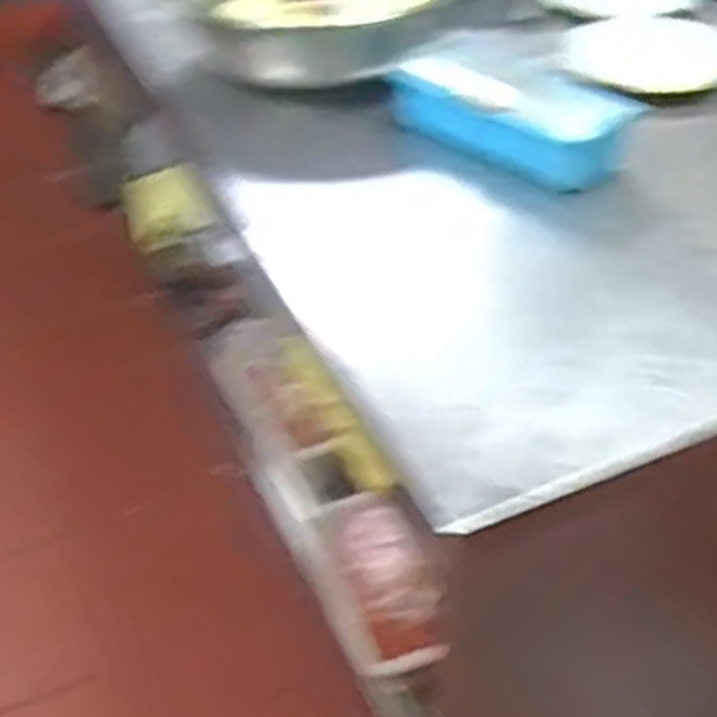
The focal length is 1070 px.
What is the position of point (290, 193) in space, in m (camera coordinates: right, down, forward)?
(-0.069, -0.177, 1.165)

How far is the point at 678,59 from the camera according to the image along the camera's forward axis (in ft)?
4.306

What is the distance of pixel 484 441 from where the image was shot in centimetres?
86.3

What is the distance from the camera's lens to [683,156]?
3.984ft

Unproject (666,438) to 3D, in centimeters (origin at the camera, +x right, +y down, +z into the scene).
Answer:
(25.2, 6.5, 84.4)

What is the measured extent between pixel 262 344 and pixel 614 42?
0.670 metres

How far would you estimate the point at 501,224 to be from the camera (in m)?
1.155

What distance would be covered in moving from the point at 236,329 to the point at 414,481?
2.816 feet

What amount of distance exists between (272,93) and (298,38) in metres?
0.105

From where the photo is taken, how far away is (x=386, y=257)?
1.144m

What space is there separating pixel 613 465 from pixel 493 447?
9.7 centimetres

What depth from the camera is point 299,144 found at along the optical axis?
1.479 m

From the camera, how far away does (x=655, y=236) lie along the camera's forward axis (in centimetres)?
112.6

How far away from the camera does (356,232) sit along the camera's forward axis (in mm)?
1160

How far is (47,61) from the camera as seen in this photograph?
2743mm

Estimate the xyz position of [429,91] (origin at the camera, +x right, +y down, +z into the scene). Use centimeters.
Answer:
(8.2, -29.9, 119.2)

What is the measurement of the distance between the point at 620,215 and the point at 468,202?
0.556 ft
